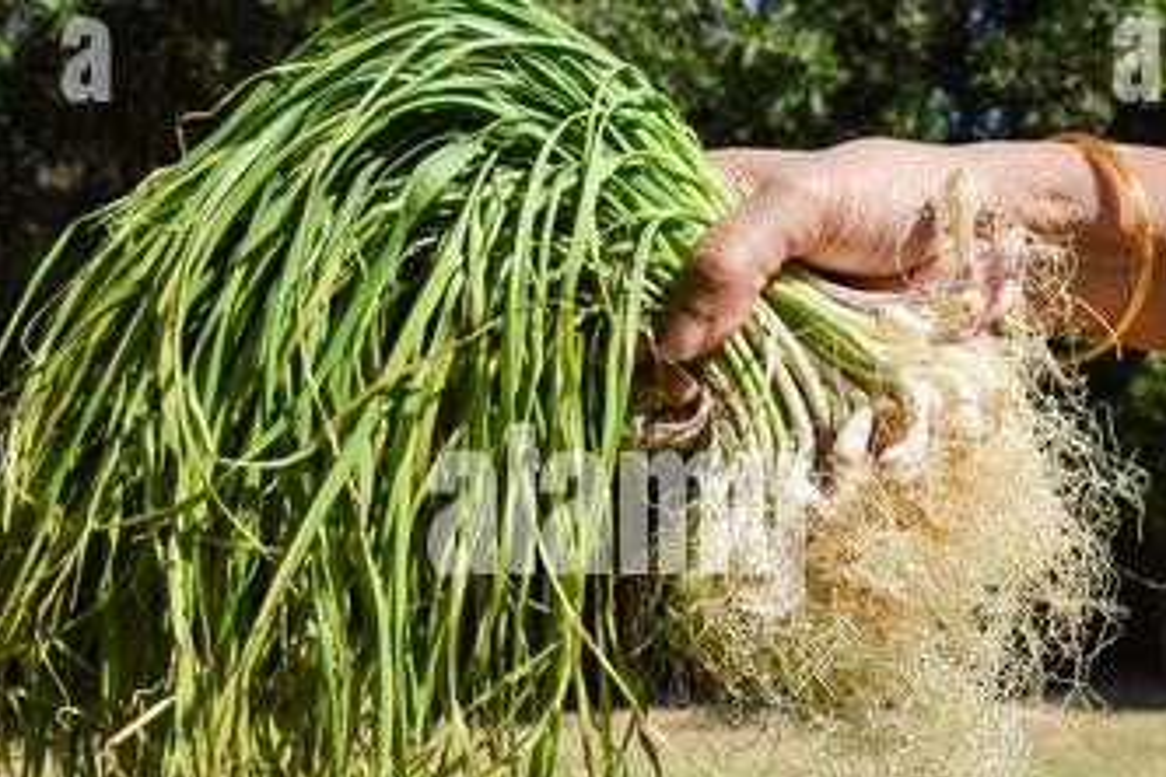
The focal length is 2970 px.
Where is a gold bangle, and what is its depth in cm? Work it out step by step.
Pixel: (1139, 239)
Edge pixels: (1111, 145), (1122, 344)
Size in the image = √((1122 − 1111)² + (344 − 145)²) = 199 px
Actual size ≈ 6.2 cm
Distance = focal length × actual size / size in the image = 2970 × 6.2 / 199 = 92.5 cm
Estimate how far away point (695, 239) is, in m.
0.83
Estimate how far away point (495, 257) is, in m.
0.80
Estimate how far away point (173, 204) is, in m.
0.83
